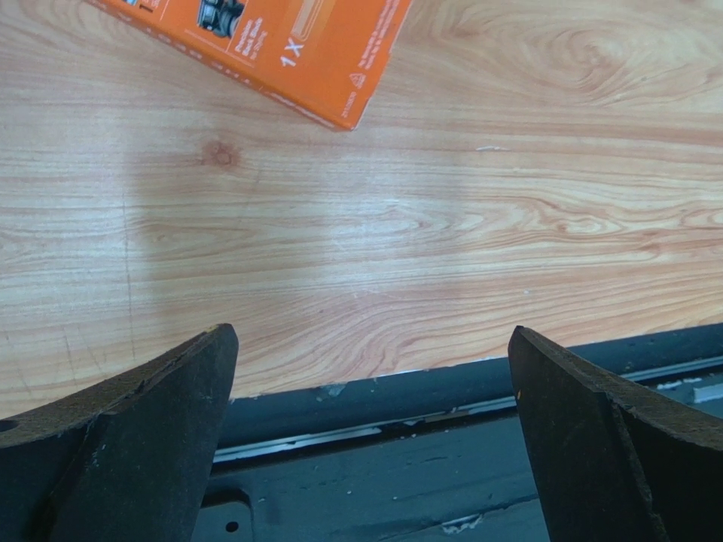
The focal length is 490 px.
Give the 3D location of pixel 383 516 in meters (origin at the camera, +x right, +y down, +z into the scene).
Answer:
(0.013, 0.141, 0.277)

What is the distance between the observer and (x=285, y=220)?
0.23m

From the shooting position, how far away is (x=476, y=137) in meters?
0.24

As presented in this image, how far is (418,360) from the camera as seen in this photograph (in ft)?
0.87

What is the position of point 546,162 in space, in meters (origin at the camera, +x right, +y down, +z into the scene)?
(0.100, -0.058, 0.260)

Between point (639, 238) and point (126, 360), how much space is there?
11.38 inches

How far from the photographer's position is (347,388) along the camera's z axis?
27.2 cm

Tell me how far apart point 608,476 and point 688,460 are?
0.96 inches

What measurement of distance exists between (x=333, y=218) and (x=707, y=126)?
23.8 cm

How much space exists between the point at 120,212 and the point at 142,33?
71mm

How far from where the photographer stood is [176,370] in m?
0.11

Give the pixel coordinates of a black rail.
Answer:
(520, 452)

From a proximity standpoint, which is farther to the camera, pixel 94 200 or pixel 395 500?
pixel 395 500

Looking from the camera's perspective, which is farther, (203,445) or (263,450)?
(263,450)

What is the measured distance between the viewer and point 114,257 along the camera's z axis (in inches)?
8.18

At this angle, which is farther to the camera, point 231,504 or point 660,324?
point 660,324

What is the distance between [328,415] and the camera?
274 mm

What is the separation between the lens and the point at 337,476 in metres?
0.27
